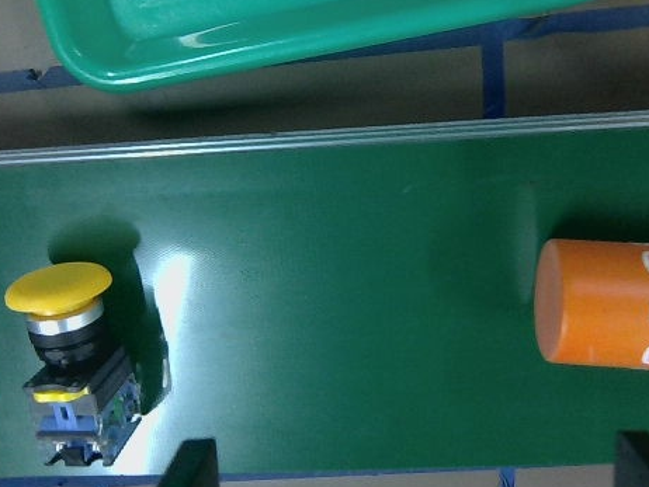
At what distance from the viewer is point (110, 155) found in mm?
261

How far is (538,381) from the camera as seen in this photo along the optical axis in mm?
272

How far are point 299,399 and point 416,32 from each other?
0.165 m

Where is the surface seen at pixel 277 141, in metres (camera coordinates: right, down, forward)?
(-0.018, -0.040, 0.256)

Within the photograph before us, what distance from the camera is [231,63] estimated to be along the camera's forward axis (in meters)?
0.282

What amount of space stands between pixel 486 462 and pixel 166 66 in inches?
8.78

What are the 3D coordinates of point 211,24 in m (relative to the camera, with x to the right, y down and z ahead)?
(-0.052, -0.101, 0.301)

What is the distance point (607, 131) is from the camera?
9.23 inches

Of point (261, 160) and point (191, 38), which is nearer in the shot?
point (261, 160)

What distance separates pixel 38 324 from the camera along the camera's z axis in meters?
0.262

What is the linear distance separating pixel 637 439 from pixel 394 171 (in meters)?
0.138

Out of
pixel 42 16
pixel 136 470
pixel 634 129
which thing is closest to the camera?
pixel 634 129

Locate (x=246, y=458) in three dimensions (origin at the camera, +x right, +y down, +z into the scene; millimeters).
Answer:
(-35, 96, 300)

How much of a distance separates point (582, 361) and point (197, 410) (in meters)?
0.164

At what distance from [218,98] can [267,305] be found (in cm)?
10.8

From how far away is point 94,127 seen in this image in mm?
328

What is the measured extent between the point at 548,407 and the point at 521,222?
84 mm

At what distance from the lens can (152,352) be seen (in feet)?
0.945

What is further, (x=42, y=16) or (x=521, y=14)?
(x=42, y=16)

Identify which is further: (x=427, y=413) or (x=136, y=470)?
(x=136, y=470)

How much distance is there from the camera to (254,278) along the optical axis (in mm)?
270

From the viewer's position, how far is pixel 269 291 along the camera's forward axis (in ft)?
0.890

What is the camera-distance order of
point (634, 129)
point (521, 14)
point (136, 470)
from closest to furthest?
point (634, 129), point (521, 14), point (136, 470)
